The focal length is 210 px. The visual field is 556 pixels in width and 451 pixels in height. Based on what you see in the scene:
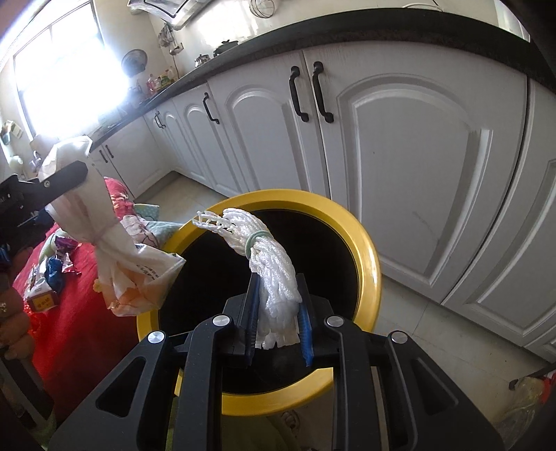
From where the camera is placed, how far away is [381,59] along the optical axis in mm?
214

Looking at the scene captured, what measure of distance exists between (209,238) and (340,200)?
344 mm

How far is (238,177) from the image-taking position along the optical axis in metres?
0.844

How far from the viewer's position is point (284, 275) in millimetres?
112

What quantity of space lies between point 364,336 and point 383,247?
0.496m

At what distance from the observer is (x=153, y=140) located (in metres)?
1.439

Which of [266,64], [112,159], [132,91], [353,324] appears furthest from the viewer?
[132,91]

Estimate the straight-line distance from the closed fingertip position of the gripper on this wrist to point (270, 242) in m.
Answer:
0.029

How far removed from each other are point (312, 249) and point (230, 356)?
23.6 centimetres

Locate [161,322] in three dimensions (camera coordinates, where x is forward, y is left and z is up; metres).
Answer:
(0.206, 0.134, -0.111)

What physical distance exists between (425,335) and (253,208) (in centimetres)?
60.8

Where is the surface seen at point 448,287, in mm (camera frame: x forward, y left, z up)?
(386, -428, -148)

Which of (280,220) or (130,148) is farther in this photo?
(130,148)

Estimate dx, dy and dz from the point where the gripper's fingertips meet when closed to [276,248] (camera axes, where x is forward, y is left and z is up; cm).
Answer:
(0.2, 0.1, 2.4)

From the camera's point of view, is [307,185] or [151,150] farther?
[151,150]

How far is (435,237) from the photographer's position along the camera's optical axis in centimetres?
35.3

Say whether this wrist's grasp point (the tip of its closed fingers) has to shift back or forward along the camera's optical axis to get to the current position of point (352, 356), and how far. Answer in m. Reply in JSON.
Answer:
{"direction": "back", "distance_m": 0.072}

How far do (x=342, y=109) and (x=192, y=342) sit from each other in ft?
1.327

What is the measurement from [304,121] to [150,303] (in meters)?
0.431

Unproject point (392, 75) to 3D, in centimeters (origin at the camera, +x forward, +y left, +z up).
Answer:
(22.3, -17.4, 22.9)

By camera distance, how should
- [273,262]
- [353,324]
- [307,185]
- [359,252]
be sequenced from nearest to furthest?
[353,324] < [273,262] < [359,252] < [307,185]

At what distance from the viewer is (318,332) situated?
7.6cm

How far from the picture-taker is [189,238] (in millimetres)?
283

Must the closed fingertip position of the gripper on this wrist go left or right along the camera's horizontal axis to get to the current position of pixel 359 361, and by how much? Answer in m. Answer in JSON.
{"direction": "right", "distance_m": 0.026}

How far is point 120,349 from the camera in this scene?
0.607 feet

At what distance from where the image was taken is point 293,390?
0.118 m

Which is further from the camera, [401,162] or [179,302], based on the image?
[401,162]
